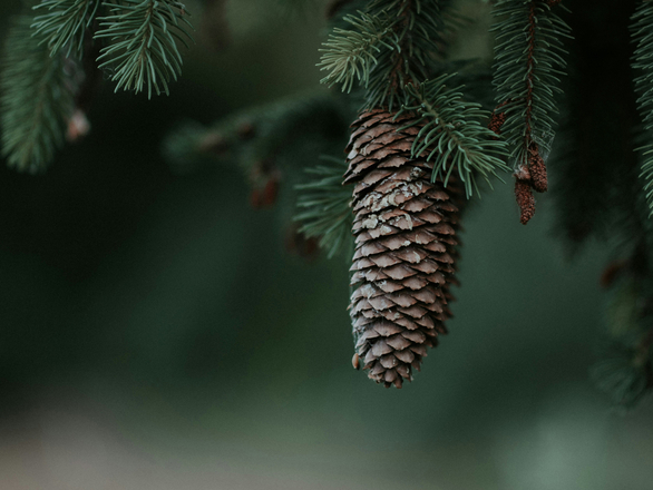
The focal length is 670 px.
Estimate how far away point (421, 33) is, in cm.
30.6
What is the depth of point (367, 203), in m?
0.298
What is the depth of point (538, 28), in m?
0.292
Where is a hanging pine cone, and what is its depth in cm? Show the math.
Position in the image: (398, 250)
Edge pixels: (390, 114), (400, 385)
Size in pixels = sqrt((400 - 390)^2 + (385 - 114)^2) = 271 px
True size ≈ 12.0 cm
Distance = focal length * true size / size in pixels = 670 * 12.0 / 271 = 29.7 cm
